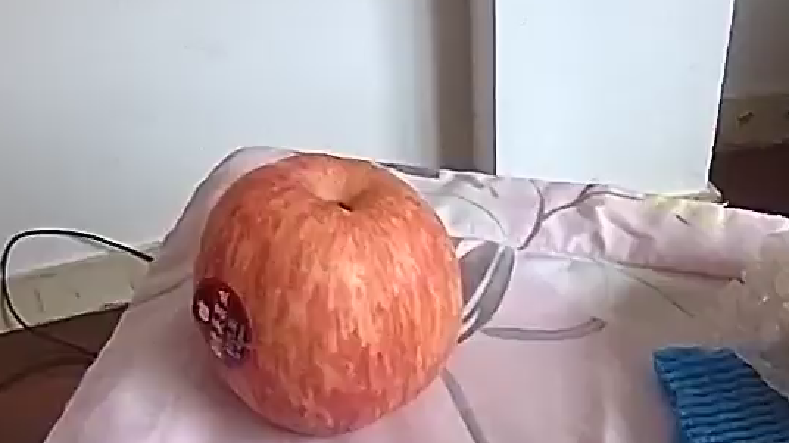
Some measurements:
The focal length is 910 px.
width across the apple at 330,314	80mm
